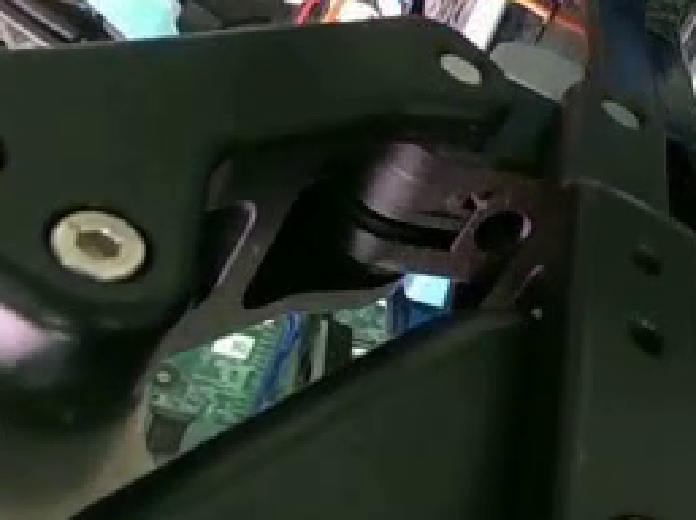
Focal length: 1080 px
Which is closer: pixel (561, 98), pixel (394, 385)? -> Pixel (394, 385)
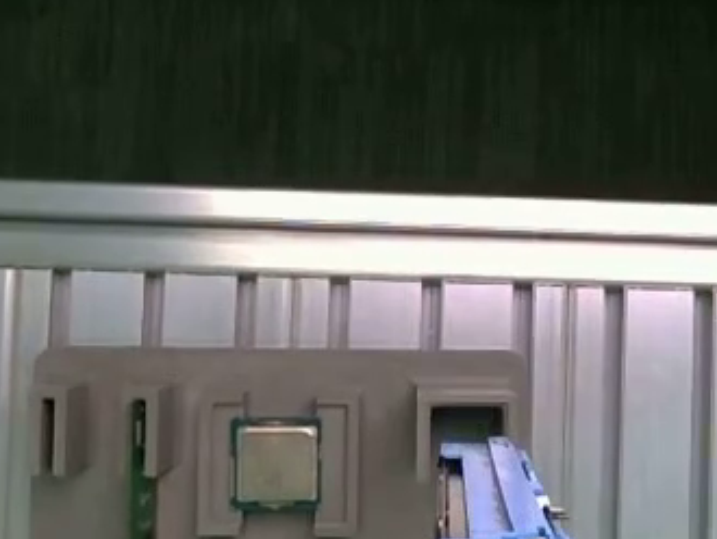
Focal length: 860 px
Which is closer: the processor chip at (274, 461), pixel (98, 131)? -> The processor chip at (274, 461)
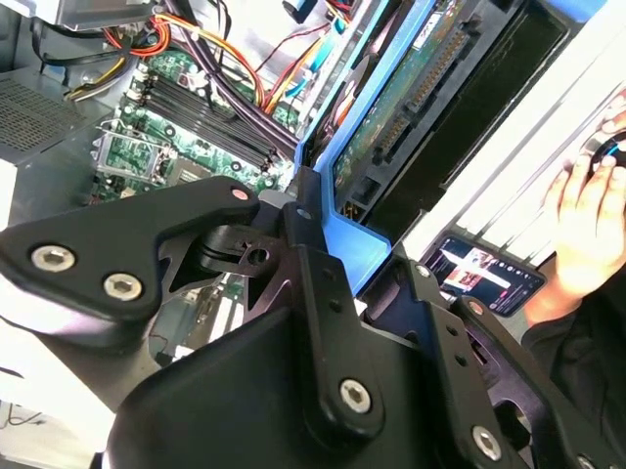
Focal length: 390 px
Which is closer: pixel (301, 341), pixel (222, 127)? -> Pixel (301, 341)
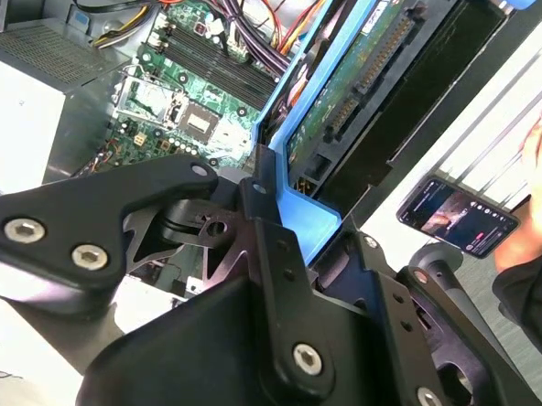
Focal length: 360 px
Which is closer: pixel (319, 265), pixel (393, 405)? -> Pixel (393, 405)
